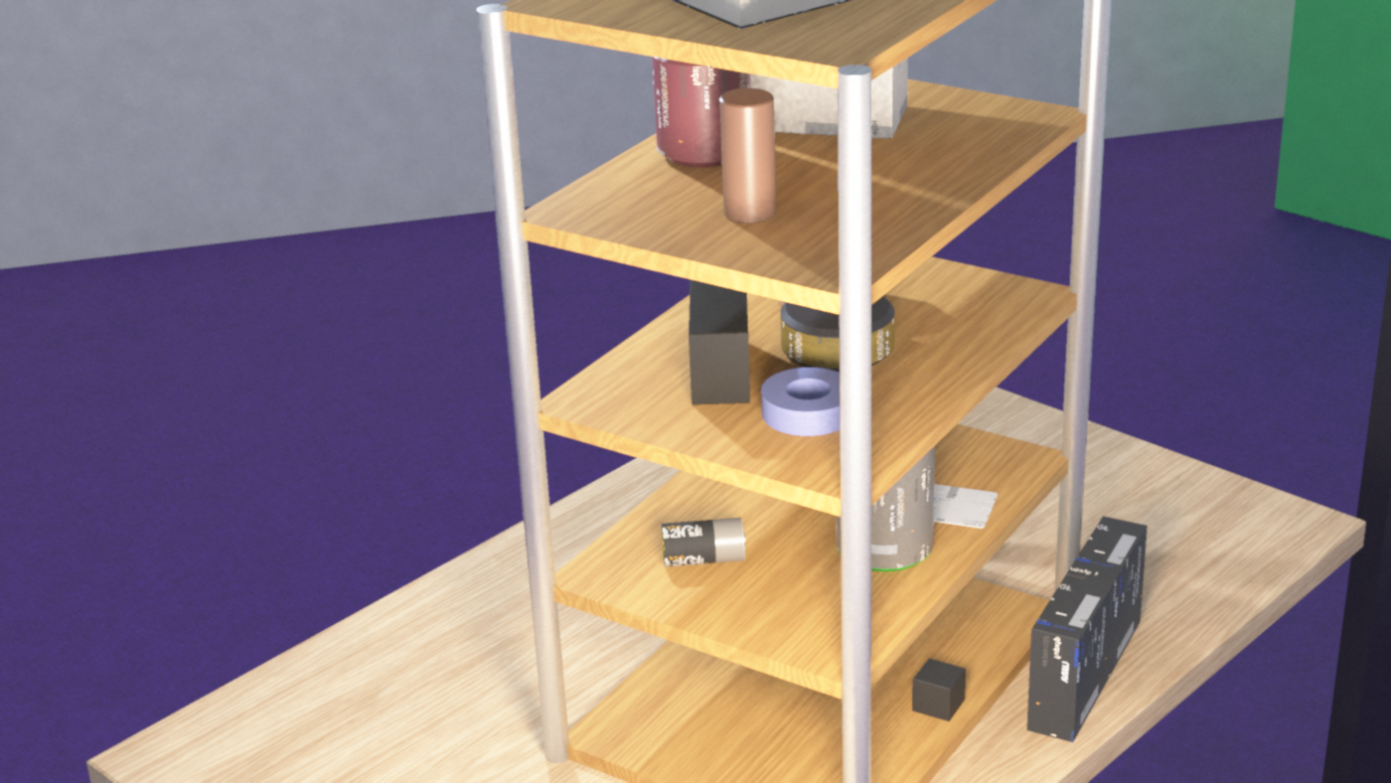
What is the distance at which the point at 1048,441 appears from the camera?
6.725ft

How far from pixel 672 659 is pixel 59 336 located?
3.027m

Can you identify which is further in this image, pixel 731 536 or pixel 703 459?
pixel 731 536

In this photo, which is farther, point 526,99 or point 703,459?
point 526,99

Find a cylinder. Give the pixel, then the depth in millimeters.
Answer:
[748,155], 1379 millimeters

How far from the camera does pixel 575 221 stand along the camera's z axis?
4.653 ft

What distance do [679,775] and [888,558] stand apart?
235 millimetres

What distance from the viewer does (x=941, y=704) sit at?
64.34 inches

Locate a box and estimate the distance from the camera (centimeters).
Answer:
(718, 345), 146.9 centimeters

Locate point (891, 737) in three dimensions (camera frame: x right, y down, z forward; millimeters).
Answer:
(153, 271, 1624)

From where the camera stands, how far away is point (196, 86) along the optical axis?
15.253 feet

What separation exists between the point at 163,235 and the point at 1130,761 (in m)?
2.714

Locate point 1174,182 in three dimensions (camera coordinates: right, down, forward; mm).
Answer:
(1135, -495, 4924)

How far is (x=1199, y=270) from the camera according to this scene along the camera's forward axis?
4.489 m

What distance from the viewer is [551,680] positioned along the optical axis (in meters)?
1.596

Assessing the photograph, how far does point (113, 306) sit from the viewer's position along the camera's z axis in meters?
4.545

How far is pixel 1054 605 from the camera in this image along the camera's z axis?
162.6 cm

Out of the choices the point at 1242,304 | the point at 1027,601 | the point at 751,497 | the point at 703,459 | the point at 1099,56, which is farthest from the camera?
the point at 1242,304

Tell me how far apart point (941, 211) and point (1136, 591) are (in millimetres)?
479
